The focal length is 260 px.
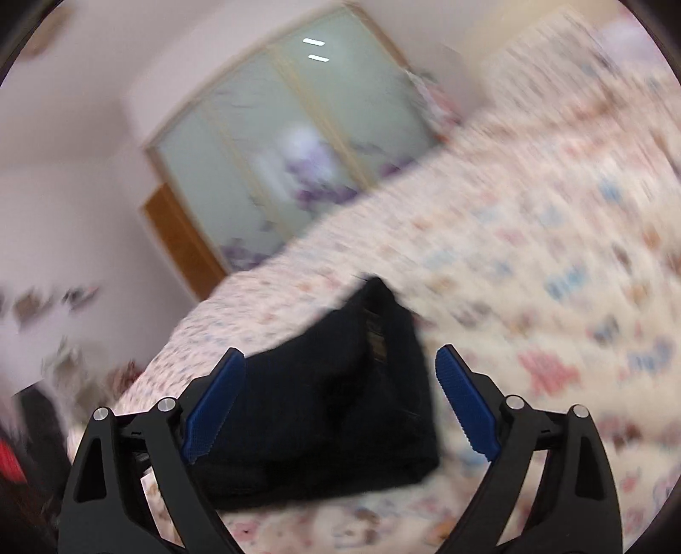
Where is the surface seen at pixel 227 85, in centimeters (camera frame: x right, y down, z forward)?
(-105.1, -178.9, 179.2)

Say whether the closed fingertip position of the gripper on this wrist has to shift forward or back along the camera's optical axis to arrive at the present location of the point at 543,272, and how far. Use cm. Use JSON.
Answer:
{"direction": "forward", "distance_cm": 7.6}

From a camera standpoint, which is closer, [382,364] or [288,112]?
[382,364]

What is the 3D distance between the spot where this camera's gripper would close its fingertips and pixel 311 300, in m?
0.397

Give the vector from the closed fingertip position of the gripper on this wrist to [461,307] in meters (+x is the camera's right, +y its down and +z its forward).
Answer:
(0.125, -0.006, 0.123)

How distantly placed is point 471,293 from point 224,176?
7.988 ft

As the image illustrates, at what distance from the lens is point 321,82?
179.3 centimetres

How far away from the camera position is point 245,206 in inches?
88.41

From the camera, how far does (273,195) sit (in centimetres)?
219.5

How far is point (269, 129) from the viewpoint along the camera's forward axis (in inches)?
77.59

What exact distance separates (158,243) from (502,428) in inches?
155.69

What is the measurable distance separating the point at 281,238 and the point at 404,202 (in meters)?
1.718

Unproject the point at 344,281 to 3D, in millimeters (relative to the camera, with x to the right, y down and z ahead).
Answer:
(9, 8, 495)

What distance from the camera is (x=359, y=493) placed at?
0.135 m

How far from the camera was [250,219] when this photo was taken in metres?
2.291

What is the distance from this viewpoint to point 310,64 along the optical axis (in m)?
1.723

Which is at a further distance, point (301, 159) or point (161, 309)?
point (161, 309)

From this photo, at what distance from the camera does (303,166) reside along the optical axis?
2.089 metres

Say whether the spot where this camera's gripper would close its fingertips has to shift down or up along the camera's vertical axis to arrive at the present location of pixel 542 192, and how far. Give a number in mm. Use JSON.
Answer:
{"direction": "up", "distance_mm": 172}

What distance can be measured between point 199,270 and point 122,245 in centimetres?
113.6

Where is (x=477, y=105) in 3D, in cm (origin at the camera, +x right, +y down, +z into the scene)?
(88.2, -110.6, 125.4)

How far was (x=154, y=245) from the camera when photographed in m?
2.949

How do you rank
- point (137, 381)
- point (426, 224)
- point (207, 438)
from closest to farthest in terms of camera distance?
point (207, 438), point (426, 224), point (137, 381)

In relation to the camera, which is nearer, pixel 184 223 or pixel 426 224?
pixel 426 224

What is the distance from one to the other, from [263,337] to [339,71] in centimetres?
225.8

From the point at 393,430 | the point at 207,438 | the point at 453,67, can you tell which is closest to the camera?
the point at 207,438

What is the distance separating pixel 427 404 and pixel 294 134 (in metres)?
2.284
